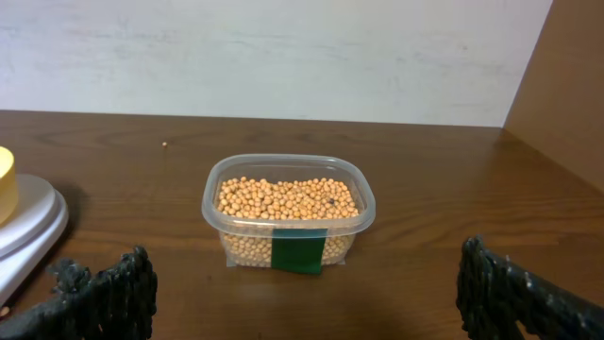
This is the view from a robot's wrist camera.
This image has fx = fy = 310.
What are the components, in millimetres, of the vector that starts at the fingertips and ends at the green label? Use camera axes x right, y down, z forward.

(-2, 38, 174)

